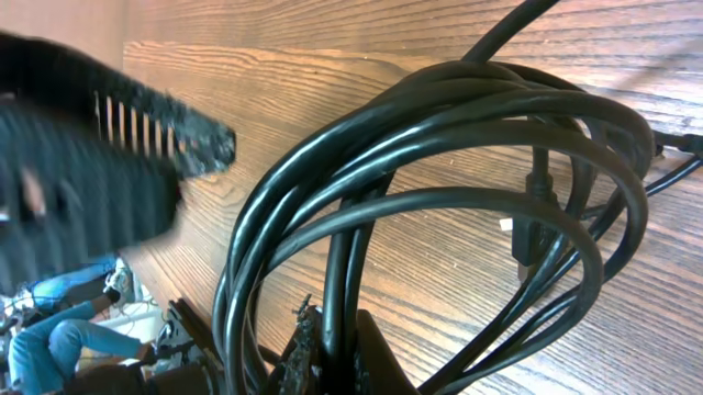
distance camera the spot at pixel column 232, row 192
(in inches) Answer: 17.2 inches
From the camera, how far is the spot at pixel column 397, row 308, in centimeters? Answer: 27.3 centimeters
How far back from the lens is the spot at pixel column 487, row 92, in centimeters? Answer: 7.2 centimeters
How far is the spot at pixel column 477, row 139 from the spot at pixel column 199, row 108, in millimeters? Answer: 502 millimeters
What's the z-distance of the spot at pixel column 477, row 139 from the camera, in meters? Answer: 0.068 meters
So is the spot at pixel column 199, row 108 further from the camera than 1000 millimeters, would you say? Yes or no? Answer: no
